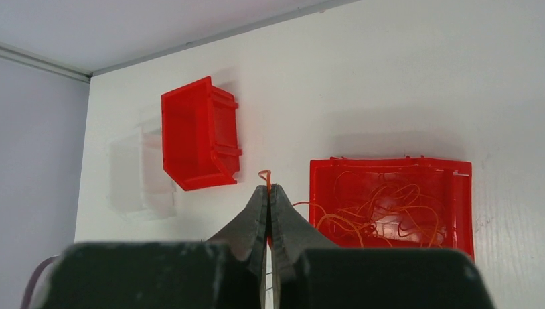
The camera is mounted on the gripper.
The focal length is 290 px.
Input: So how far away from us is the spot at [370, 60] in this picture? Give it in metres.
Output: 0.425 metres
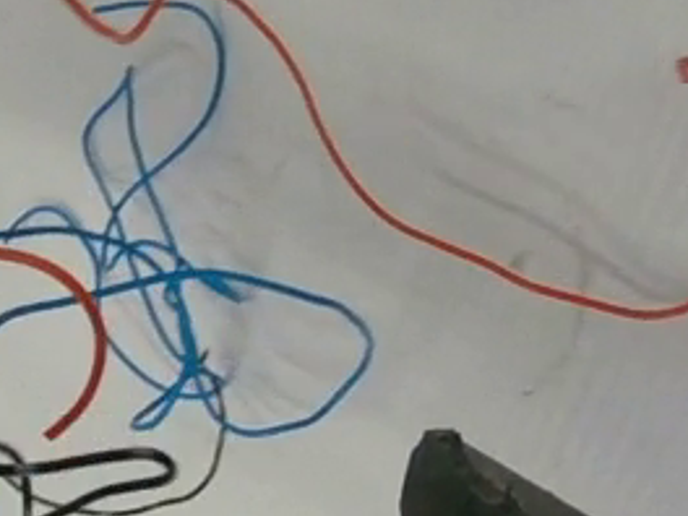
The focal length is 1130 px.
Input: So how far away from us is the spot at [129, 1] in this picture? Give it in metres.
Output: 0.345 metres
